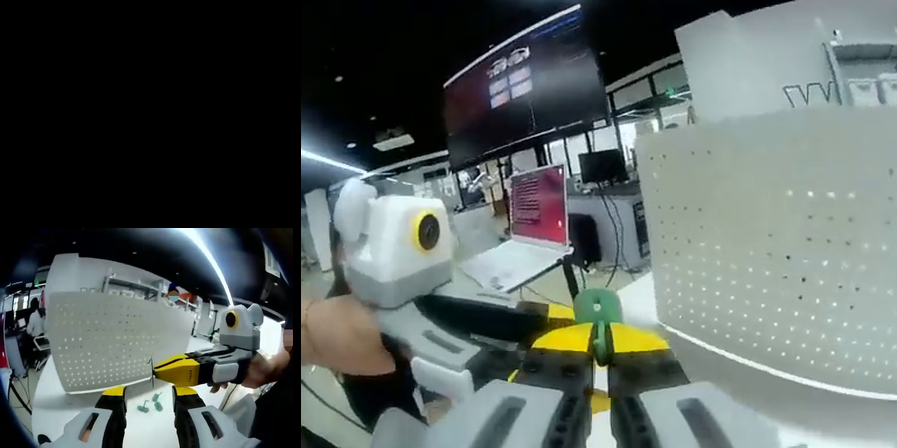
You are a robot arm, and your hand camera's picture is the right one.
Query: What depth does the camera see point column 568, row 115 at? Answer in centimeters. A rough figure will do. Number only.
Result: 55
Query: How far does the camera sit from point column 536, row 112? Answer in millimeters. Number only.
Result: 577
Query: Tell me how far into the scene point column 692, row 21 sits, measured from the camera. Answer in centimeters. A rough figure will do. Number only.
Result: 207
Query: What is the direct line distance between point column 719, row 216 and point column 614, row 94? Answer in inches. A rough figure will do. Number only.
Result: 190
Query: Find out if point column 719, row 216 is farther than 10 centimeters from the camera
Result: Yes
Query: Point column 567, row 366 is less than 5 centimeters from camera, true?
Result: No
